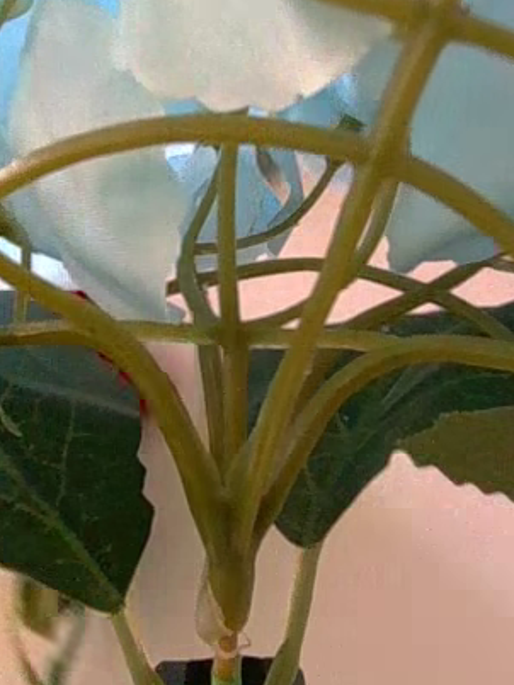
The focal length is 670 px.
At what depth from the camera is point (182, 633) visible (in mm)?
226

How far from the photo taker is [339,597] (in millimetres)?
224

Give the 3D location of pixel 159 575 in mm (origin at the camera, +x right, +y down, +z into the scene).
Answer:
(-35, 83, 235)

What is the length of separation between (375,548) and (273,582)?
0.037 meters

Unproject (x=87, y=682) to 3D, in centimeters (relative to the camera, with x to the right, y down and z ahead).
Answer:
(-5.8, 11.7, 22.4)

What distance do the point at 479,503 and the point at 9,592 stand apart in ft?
0.560

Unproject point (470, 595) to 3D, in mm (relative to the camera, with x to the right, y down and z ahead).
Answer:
(69, 82, 219)

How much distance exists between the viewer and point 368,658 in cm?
21.6

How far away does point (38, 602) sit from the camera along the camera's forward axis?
0.779 feet

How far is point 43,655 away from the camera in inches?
9.05

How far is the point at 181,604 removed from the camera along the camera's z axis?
9.06 inches

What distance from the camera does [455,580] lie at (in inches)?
8.71

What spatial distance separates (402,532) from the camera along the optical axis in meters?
0.229

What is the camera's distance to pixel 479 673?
0.210 metres
